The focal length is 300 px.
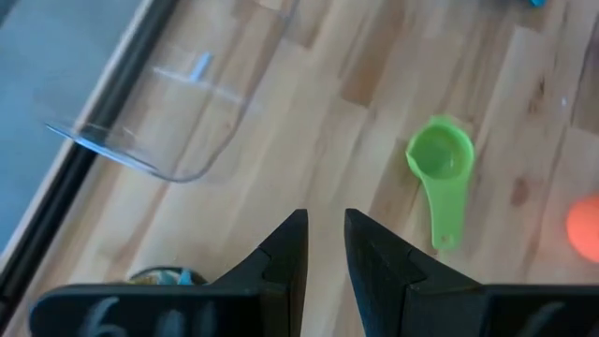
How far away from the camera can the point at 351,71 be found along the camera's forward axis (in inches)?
14.56

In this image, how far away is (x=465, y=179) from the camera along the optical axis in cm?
31.4

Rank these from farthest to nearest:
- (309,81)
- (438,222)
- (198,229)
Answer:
(309,81)
(198,229)
(438,222)

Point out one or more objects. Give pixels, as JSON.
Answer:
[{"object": "clear basket", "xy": [178, 111]}]

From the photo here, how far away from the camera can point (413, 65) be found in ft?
1.214

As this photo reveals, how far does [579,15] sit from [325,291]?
1.512 feet

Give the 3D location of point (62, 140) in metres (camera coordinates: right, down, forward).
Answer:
(-0.284, -0.036, 0.356)

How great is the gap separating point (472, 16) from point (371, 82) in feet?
0.520

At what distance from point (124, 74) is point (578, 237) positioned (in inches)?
21.14

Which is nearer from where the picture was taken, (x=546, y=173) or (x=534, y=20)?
(x=546, y=173)

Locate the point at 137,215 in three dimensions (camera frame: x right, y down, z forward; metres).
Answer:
(-0.189, 0.051, 0.346)

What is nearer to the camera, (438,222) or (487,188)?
(438,222)

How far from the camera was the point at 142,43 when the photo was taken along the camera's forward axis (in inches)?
14.39

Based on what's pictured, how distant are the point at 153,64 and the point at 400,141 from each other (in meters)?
0.316

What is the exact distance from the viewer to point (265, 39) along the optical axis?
1.240ft

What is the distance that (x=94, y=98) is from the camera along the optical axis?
35.6 cm

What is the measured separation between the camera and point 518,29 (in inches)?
14.77

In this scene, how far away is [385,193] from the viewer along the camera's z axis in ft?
1.136
